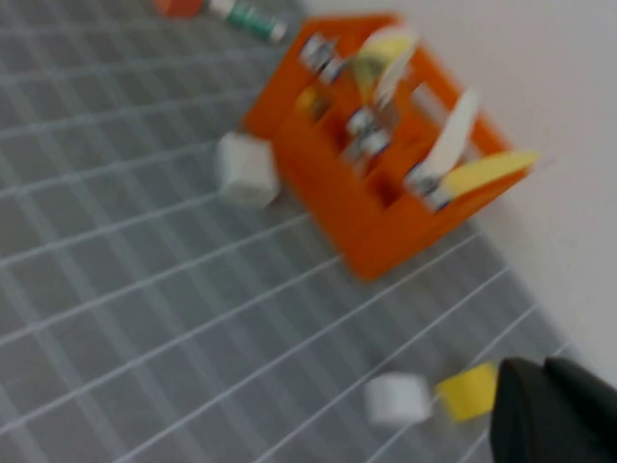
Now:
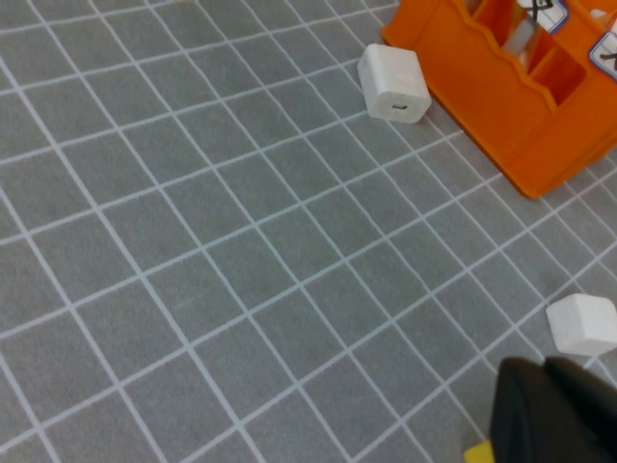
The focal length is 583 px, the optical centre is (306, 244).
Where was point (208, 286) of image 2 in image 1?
[38, 366]
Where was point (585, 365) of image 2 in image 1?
[390, 437]
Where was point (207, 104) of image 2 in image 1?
[62, 179]
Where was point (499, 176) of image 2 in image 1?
[338, 259]
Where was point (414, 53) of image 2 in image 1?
[268, 144]
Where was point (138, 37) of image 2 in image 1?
out of view
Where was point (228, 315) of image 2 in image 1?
[56, 396]
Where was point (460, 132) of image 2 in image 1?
[309, 214]
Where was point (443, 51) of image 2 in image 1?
[297, 144]
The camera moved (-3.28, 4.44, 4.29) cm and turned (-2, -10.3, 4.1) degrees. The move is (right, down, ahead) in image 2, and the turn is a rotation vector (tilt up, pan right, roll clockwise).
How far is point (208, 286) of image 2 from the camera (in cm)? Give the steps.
In image 1: (38, 366)
Lens distortion: small
Corrected for the turn = (38, 366) rotated by (2, 10.3, -4.1) degrees = (166, 352)
Disparity in y = 352 - 286 = 66 px
Pixels from centre = 352 - 244 = 108 px
Depth = (focal length · move down - pixels from centre · move ahead) / disparity = (583 · 4.44 - 108 · 4.29) / 66 = (2588.52 - 463.32) / 66 = 2125.2 / 66 = 32.2 cm
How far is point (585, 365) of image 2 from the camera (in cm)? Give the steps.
In image 1: (390, 437)
Lens distortion: small
Corrected for the turn = (390, 437) rotated by (2, 10.3, -4.1) degrees = (513, 412)
Disparity in x = 513 - 585 = -72 px
Pixels from centre = 513 - 306 = 207 px
Depth = (focal length · move right - pixels from centre · move ahead) / disparity = (583 · (-3.28) - 207 · 4.29) / (-72) = (-1912.24 - 888.03) / (-72) = -2800.27 / (-72) = 38.9 cm
